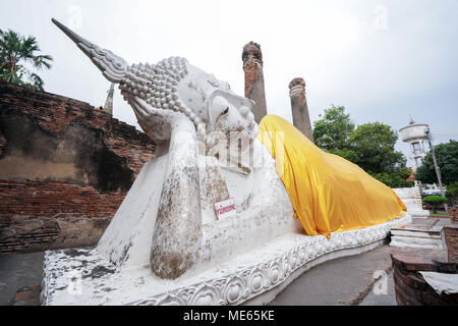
> Which is farther from the spot the photo was taken from, the reclining buddha statue located at x=221, y=172 or the yellow robe draped on statue located at x=326, y=183?
The yellow robe draped on statue.
